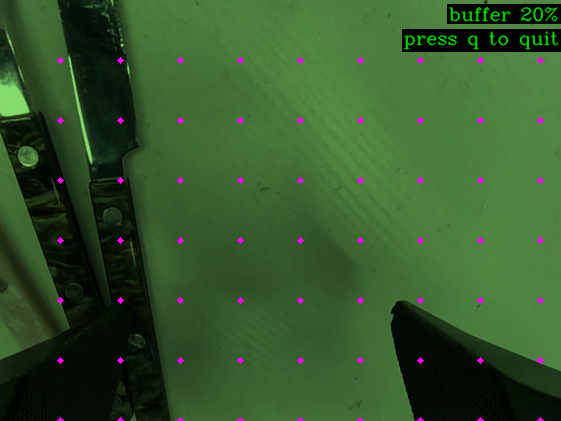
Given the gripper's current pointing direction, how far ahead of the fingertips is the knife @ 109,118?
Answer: 3.6 centimetres
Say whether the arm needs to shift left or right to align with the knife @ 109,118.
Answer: Left
